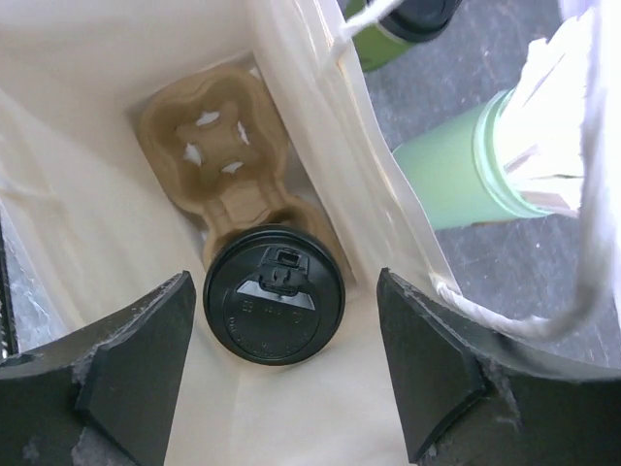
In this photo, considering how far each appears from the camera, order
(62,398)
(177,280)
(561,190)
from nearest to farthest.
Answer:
(62,398), (177,280), (561,190)

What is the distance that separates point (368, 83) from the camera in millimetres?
473

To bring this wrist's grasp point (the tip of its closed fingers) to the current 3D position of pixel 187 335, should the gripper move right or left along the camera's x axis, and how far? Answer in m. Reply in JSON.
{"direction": "left", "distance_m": 0.032}

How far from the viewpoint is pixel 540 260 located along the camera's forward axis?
0.550 metres

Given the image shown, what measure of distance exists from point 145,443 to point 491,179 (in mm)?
311

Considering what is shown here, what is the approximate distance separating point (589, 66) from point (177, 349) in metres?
0.328

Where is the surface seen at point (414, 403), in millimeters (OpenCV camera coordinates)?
(27, 44, 109)

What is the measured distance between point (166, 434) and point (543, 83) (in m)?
0.323

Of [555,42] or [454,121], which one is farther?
[454,121]

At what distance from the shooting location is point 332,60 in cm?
17.7

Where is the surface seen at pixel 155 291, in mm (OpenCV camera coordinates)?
(-46, 17, 122)

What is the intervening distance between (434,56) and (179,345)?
49.5 centimetres

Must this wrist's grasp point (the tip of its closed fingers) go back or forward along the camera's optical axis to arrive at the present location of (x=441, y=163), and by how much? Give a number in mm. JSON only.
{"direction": "forward", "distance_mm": 233}

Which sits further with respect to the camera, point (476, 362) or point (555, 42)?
point (555, 42)

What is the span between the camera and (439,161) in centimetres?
38.5

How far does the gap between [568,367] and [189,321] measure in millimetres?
110

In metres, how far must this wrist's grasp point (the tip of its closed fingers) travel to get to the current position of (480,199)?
0.260

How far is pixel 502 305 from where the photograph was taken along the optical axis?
51.8 cm

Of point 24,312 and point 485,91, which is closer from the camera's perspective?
point 24,312

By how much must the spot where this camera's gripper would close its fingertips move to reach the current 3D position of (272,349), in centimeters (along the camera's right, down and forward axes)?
(-1.3, 4.9, 8.8)

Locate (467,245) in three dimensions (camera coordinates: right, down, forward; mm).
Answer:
(185, 14, 505)

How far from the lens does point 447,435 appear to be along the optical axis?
0.088 m

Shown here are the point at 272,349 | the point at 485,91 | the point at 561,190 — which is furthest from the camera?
the point at 485,91

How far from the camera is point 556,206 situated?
296 mm

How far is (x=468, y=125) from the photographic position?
35.7cm

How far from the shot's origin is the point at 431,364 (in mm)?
97

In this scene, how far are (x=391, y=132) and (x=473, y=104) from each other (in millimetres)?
129
